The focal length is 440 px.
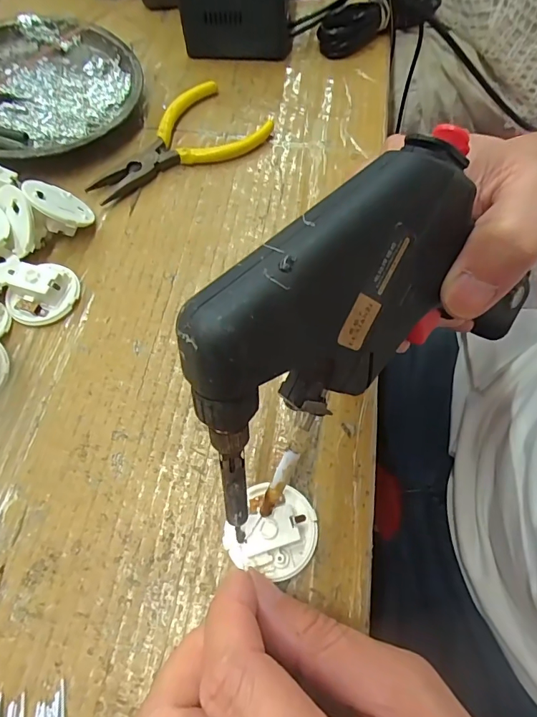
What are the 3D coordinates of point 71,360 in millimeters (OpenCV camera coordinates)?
(-102, 1, 224)

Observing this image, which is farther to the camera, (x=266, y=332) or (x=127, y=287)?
(x=127, y=287)

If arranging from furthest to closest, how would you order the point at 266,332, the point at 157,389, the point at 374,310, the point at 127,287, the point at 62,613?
the point at 127,287
the point at 157,389
the point at 62,613
the point at 374,310
the point at 266,332

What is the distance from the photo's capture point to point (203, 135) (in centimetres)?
29.9

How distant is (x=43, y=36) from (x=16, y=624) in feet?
1.243

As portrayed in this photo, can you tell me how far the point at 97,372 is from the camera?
222 millimetres

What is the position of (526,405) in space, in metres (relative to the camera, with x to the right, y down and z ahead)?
(0.185, 0.034, 0.313)

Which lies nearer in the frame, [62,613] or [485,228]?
[485,228]

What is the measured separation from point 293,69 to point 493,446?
323 mm

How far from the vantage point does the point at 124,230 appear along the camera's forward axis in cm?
26.2

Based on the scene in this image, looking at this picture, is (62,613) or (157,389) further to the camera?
(157,389)

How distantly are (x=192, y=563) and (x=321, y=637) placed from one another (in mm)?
61

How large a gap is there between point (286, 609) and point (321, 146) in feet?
0.890

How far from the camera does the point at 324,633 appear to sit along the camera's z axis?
0.152 m

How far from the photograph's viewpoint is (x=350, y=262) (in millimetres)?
125

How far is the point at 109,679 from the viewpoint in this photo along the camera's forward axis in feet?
0.544

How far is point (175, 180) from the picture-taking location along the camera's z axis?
0.921ft

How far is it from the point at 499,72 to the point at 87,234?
0.689m

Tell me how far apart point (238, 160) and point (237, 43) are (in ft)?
0.350

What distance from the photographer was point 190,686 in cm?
12.9

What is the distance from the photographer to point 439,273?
16.0 cm

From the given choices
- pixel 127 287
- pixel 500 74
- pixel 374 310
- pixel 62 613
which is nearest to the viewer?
pixel 374 310

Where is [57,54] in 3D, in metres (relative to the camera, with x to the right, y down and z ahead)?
(-0.157, -0.226, 0.324)
